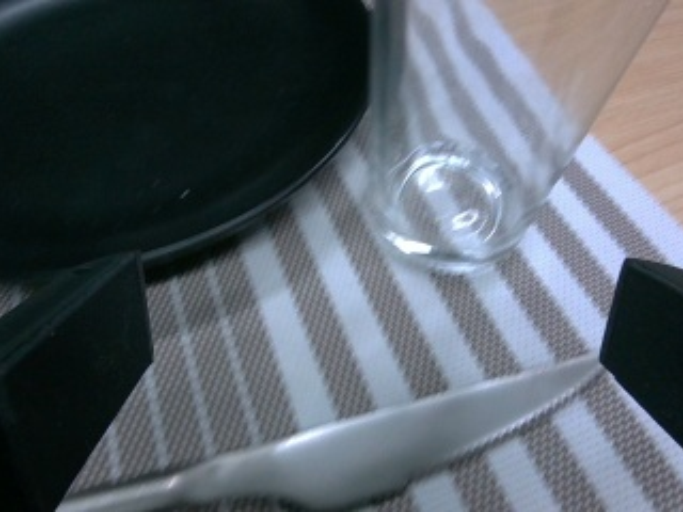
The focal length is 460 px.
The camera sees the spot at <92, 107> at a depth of 195 mm.
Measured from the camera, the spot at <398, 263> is 158 mm away.
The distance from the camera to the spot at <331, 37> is 203 mm.
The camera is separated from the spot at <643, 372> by 79 mm.
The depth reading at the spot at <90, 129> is 188 mm.
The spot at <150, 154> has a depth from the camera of 180 mm.
